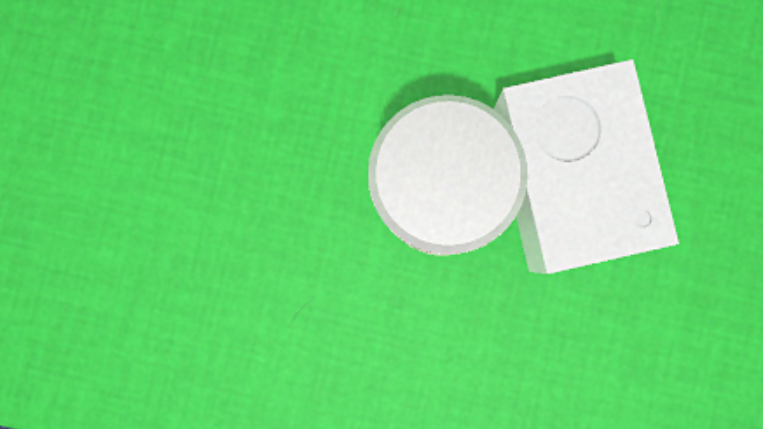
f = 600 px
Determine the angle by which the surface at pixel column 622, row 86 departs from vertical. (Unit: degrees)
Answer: 90°
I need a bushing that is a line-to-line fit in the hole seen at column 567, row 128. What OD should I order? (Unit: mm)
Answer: 37 mm
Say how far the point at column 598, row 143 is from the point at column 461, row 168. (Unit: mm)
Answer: 97 mm
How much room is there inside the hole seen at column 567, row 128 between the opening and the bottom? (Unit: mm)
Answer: 6 mm
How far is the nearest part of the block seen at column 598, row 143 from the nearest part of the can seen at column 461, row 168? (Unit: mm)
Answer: 7 mm
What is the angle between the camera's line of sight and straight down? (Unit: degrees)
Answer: 6°
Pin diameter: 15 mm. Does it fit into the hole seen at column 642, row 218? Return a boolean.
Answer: false
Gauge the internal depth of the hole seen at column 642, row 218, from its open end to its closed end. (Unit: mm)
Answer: 3 mm
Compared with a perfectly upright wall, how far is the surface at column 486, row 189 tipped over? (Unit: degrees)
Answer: 90°
